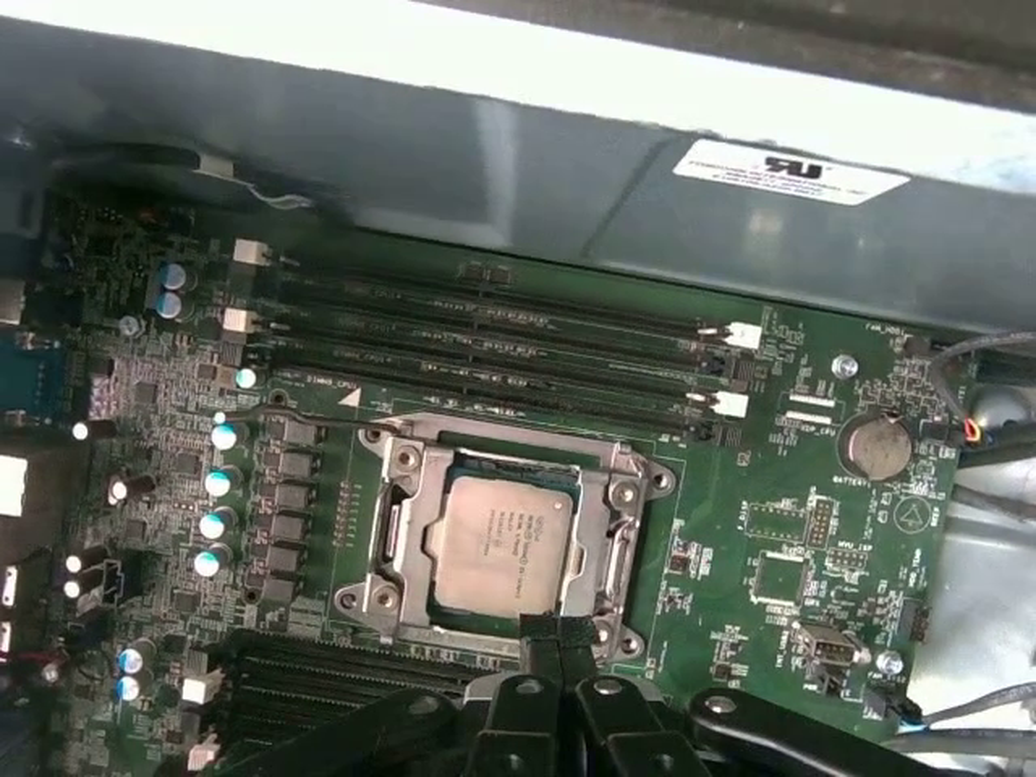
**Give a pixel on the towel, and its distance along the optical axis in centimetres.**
towel not found

**At which pixel can you see the cpu, and how far away, in centimetres?**
x=501, y=546, 20.5 centimeters

